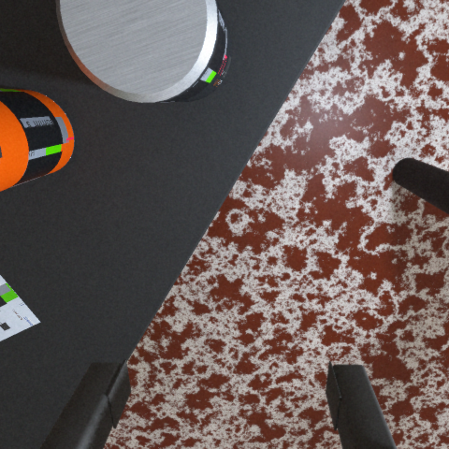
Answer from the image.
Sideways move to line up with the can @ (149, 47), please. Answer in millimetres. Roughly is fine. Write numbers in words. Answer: Thirty-eight millimetres to the left.
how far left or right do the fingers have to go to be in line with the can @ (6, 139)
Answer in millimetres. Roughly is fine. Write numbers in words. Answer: One hundred thirty-five millimetres to the left.
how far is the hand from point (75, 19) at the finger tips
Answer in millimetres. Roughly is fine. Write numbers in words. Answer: One hundred seventy-two millimetres.
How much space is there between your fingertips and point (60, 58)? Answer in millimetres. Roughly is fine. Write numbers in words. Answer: Two hundred sixty-one millimetres.
